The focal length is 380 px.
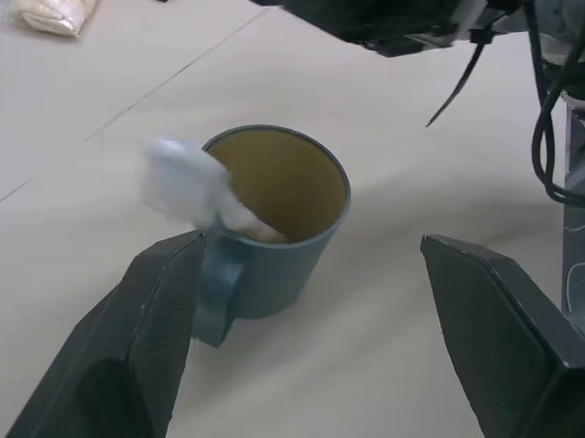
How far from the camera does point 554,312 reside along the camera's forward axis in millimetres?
64

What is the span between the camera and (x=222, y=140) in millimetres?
191

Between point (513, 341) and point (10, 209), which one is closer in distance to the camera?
point (513, 341)

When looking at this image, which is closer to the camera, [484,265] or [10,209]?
[484,265]

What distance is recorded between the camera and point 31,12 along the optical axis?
1.235ft

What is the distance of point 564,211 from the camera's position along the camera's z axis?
33.5cm

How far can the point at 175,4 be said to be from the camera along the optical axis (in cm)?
44.8

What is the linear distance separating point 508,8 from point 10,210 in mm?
334

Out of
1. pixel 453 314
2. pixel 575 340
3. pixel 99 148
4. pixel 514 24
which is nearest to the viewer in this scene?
pixel 575 340

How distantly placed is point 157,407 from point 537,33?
266 millimetres

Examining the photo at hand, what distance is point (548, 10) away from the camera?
214 millimetres

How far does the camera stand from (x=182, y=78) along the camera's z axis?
374 mm

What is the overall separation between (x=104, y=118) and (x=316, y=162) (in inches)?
8.52

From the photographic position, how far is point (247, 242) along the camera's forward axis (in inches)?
6.48

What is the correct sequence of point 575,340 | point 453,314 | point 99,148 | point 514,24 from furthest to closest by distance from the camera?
point 99,148, point 514,24, point 453,314, point 575,340

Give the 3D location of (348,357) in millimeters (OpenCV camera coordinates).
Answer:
(34, 83, 229)

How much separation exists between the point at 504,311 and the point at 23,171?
328 millimetres

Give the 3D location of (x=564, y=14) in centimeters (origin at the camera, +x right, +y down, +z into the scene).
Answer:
(15.1, -11.4, 21.1)

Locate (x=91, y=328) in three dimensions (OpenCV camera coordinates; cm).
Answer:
(-3.2, 1.8, 6.1)

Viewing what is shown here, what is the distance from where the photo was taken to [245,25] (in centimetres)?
44.1

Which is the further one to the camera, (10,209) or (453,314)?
(10,209)

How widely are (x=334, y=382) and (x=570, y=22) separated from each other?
0.796 ft

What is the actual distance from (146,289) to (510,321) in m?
0.063
